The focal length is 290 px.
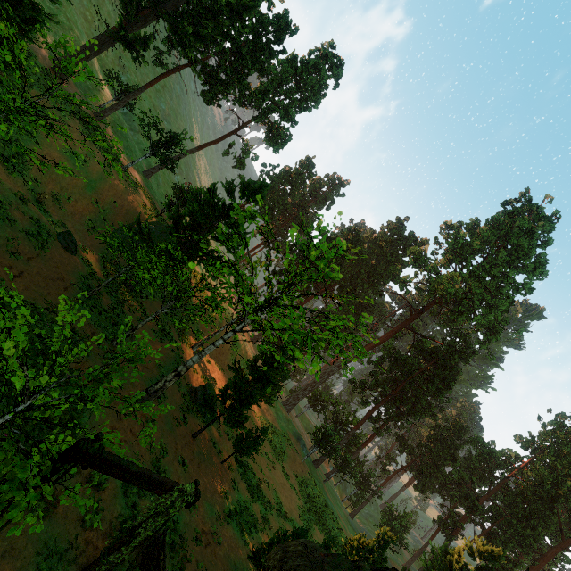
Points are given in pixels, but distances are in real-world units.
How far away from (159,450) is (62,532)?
21.1 ft

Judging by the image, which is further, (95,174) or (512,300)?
(512,300)

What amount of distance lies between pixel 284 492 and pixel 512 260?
44382mm

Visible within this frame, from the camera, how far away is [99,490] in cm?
946

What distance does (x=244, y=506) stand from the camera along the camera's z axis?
17.9 metres

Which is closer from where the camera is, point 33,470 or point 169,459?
point 33,470

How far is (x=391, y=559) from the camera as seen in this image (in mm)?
43750

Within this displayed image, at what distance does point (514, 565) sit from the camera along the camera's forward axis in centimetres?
3594

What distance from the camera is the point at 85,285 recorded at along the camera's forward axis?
678 inches

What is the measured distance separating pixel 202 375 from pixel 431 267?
36049 millimetres

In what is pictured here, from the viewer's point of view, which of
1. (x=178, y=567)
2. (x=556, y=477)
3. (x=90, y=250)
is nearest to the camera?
(x=178, y=567)

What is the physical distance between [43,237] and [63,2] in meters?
38.0

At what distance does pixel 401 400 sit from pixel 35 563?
145 feet

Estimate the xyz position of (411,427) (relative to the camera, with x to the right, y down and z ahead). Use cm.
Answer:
(2993, 3374, 6769)

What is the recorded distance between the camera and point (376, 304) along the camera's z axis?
55.3 metres

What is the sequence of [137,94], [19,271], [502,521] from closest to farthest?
1. [19,271]
2. [137,94]
3. [502,521]

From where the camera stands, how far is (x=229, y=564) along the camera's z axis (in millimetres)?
13273

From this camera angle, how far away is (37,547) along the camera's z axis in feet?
23.0

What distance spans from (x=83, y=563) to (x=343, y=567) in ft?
25.4

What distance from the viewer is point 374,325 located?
214 feet

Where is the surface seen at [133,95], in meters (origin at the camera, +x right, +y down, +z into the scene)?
(-16.03, -20.08, 30.09)

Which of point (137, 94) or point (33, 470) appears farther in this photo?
point (137, 94)

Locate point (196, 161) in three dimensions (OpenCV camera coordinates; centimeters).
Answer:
(-2155, -3022, 6931)
